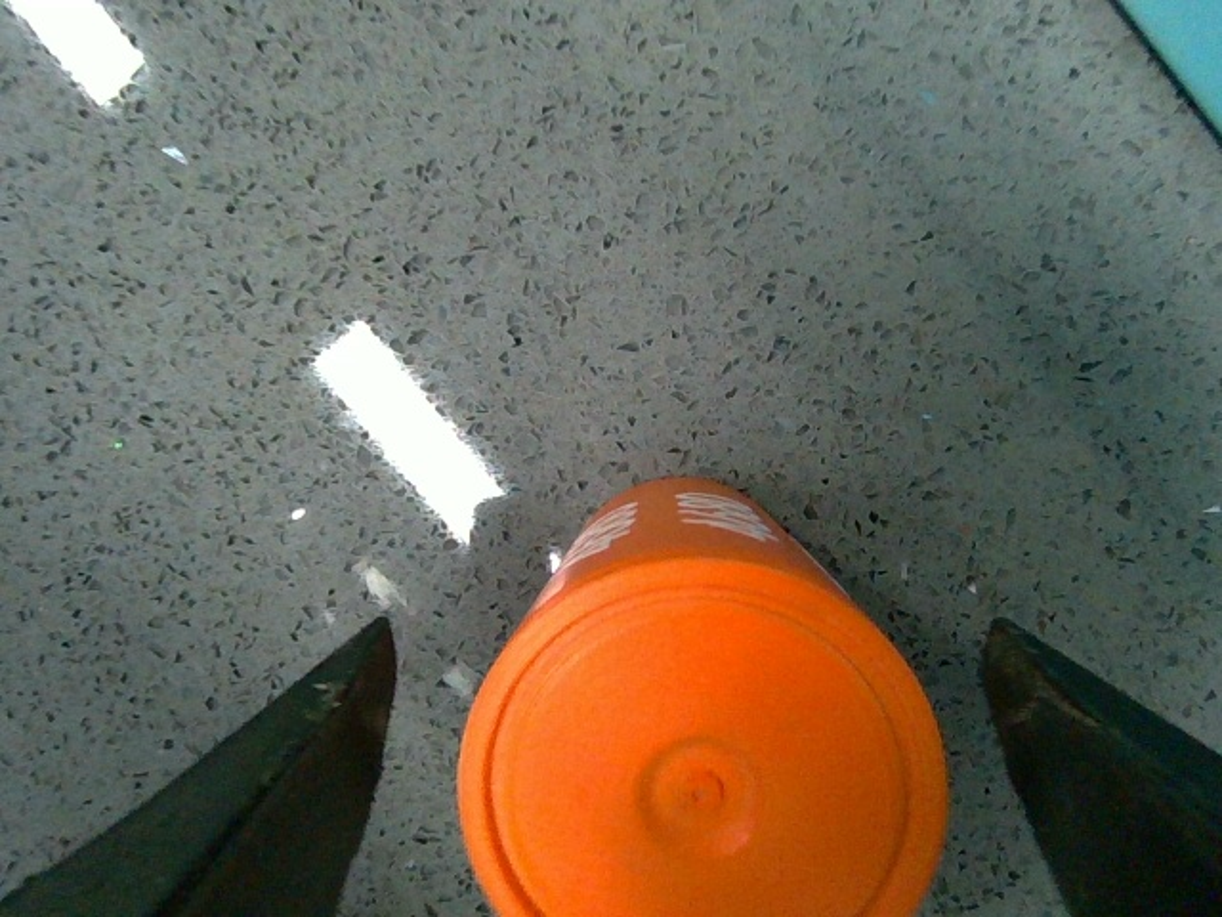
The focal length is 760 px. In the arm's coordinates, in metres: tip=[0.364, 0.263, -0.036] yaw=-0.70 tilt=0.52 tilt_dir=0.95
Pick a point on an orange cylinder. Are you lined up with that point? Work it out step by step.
Orange cylinder: pixel (701, 736)
Where the gripper would land: (671, 638)
Gap right in the image ≈ 0.001 m
Gap up in the image ≈ -0.002 m
Image right, in the arm's axes = (cos(yaw), sin(yaw)) = (cos(-0.70), sin(-0.70)) = (0.765, -0.644)
Image up, in the arm's axes = (-sin(yaw), cos(yaw)) = (0.644, 0.765)
Move = gap right × image right + gap up × image up = 0.001 × (0.765, -0.644) + (-0.002) × (0.644, 0.765) = (-0.001, -0.002) m
Goal = tip + move = (0.364, 0.263) + (-0.001, -0.002) = (0.363, 0.261) m
Length of the move = √((-0.001)² + (-0.002)²) = 0.002 m
Lined up (within 0.02 m)? 0.002 < 0.02, so yes
